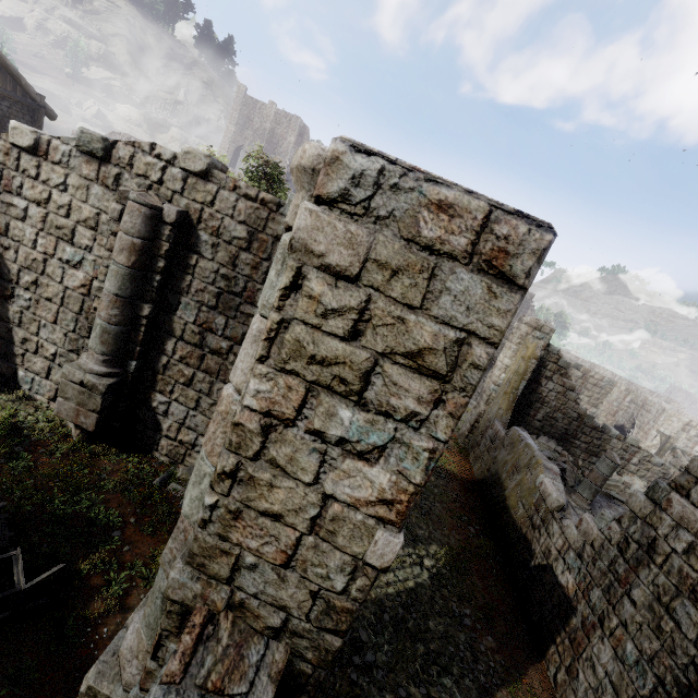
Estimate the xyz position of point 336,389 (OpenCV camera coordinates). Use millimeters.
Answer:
(-77, 249, 2129)

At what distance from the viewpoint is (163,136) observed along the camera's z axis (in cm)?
6975

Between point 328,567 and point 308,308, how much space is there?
1.77 m

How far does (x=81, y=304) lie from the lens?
7.80m

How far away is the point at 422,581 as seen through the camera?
826cm

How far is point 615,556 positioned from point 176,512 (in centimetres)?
898

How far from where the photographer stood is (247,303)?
7.34 metres

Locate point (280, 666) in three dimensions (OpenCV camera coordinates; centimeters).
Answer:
(-49, 228, 250)

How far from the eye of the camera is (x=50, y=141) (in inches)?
279

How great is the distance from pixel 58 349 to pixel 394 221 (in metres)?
9.39

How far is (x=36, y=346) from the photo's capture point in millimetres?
8172

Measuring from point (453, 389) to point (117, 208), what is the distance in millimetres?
7713

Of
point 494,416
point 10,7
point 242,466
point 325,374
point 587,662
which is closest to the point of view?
point 325,374

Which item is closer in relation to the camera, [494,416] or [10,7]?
[494,416]

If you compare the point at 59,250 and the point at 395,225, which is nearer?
the point at 395,225

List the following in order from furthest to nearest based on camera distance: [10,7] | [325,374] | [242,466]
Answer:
[10,7]
[242,466]
[325,374]

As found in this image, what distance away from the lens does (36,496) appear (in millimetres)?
6133

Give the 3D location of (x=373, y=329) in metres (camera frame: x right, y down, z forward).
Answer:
(0.14, -0.11, 2.03)

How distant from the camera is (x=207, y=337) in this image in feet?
25.0

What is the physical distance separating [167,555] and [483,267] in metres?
3.41

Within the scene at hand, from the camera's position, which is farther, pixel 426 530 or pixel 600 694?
pixel 426 530

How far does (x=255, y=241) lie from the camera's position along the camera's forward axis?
277 inches

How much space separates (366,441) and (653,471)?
71.5 feet
